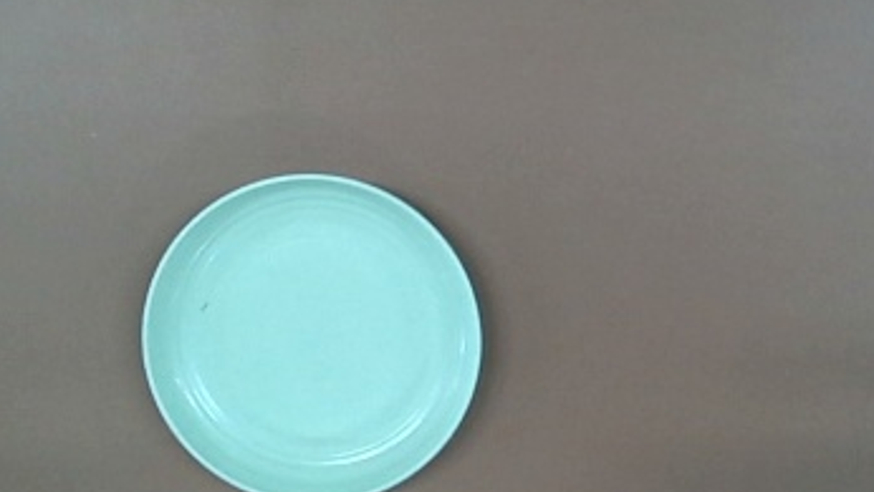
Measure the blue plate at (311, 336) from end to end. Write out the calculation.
Real size ≈ 19.8 cm
Edges: (192, 221), (430, 458)
Size in pixels = √((430 - 192)² + (458 - 221)²) = 336 px
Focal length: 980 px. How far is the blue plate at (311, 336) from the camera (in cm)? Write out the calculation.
Distance from the camera = focal length × real size / size in pixels = 980 × 19.8 / 336 = 57.8 cm
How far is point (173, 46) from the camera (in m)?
0.577
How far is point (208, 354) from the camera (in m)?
0.594
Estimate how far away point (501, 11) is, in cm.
57.5
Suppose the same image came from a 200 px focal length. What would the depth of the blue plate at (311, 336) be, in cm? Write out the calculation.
Distance from the camera = focal length × real size / size in pixels = 200 × 19.8 / 336 = 11.8 cm
